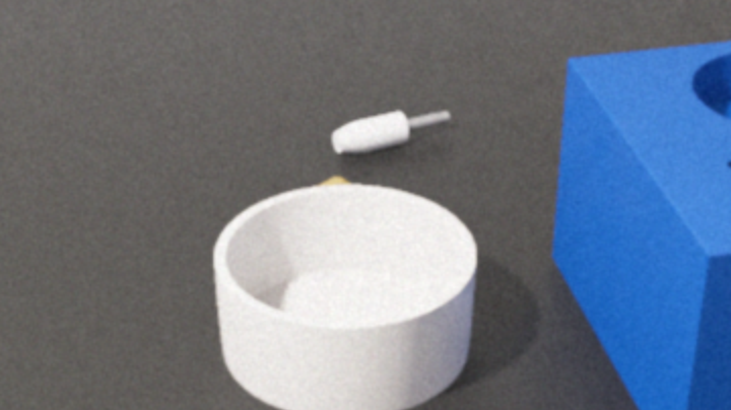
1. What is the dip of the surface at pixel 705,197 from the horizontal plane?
0°
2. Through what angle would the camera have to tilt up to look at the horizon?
31°
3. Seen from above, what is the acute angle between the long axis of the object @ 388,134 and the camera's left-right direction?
25°
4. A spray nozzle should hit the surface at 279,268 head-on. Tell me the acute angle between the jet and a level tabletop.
3°
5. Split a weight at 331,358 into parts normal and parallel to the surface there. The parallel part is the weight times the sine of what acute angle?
89°
